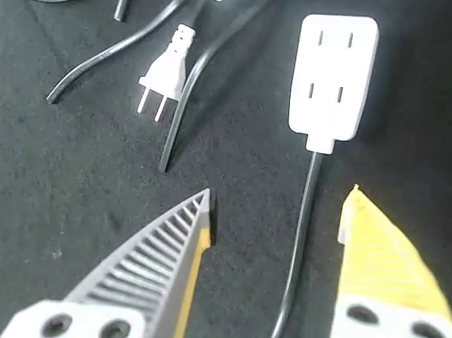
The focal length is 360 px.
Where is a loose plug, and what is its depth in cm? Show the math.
Location: (165, 83)
Endpoints: (154, 62), (184, 84)
Apparent size = sqrt((184 - 154)**2 + (84 - 62)**2) = 37 px
Physical size ~ 2.0 cm
Distance = focal length * physical size / apparent size = 360 * 2.0 / 37 = 19.5 cm
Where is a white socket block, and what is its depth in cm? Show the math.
Location: (332, 75)
Endpoints: (318, 152), (342, 16)
Apparent size = sqrt((342 - 318)**2 + (152 - 16)**2) = 138 px
Physical size ~ 5.8 cm
Distance = focal length * physical size / apparent size = 360 * 5.8 / 138 = 15.1 cm
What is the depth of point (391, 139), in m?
0.15
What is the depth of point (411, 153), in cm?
15.2
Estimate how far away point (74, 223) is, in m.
0.22
